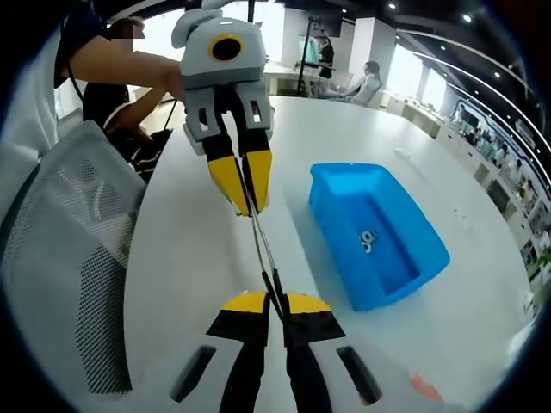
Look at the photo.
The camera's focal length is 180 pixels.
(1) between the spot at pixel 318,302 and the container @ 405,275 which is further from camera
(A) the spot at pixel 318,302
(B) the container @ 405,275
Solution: (B)
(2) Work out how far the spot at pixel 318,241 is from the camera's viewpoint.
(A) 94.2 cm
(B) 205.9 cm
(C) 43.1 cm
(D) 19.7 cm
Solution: (D)
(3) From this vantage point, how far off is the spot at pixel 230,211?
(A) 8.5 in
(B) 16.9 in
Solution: (A)
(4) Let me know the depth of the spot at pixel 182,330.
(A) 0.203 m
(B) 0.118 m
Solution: (B)
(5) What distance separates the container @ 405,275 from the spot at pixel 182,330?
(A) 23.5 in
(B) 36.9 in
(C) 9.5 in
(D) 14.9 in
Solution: (C)
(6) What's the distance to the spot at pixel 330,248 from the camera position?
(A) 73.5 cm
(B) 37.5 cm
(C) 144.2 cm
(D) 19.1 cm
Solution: (D)
